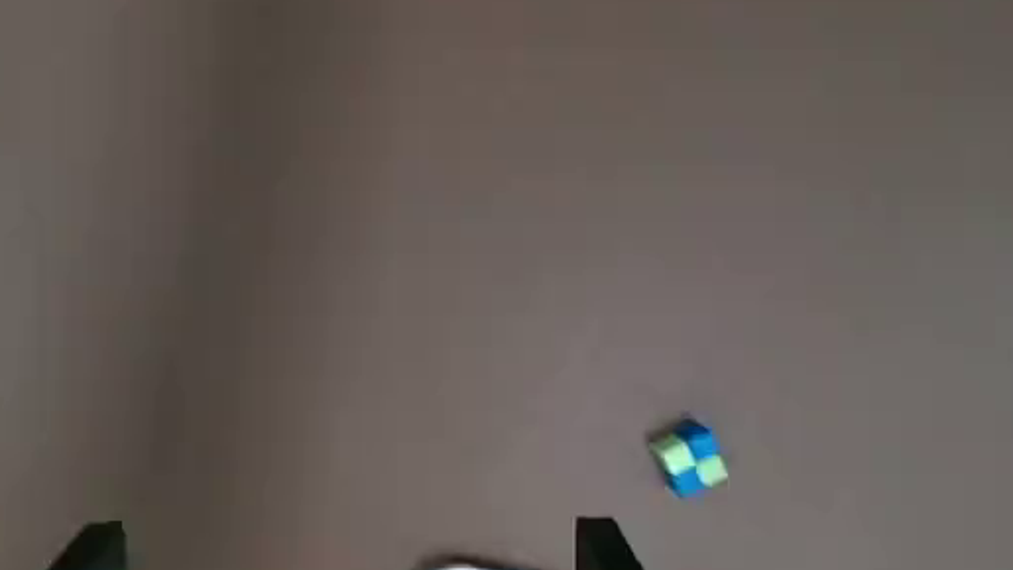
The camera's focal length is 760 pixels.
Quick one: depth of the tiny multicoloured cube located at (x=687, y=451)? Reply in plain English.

The distance from the camera to the tiny multicoloured cube located at (x=687, y=451) is 57.3 centimetres.

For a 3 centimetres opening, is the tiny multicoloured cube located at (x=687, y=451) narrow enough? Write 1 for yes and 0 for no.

0

